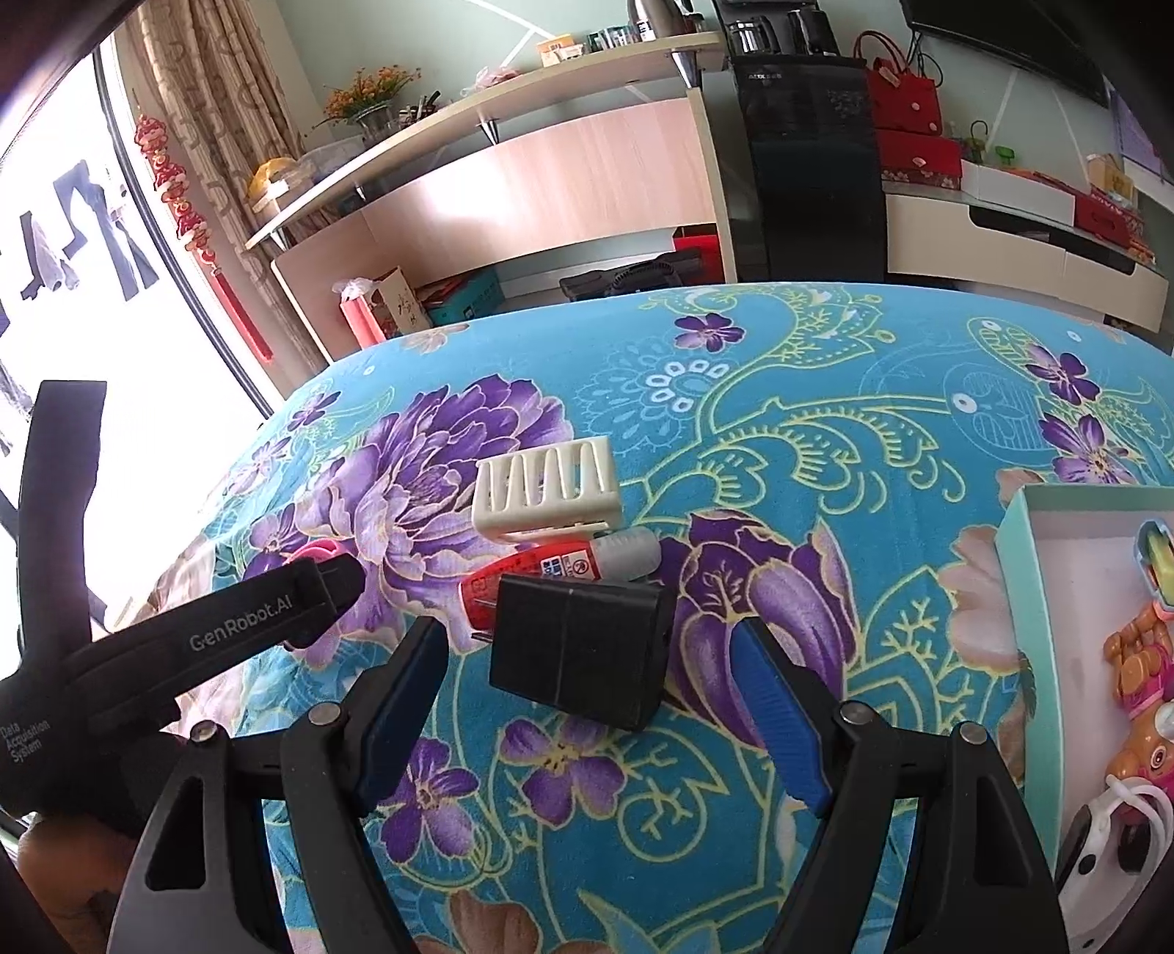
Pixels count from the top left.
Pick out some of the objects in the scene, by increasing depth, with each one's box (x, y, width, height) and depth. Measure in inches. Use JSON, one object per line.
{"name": "white plastic toy", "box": [473, 437, 149, 106], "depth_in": 5.8}
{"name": "red glue bottle", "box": [460, 527, 200, 106], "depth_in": 6.3}
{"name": "red box", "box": [673, 227, 52, 58], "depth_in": 44.1}
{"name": "red box", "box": [340, 291, 50, 58], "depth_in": 45.1}
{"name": "white box", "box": [377, 267, 56, 68], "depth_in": 48.6}
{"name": "teal box", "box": [422, 266, 82, 61], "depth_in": 58.5}

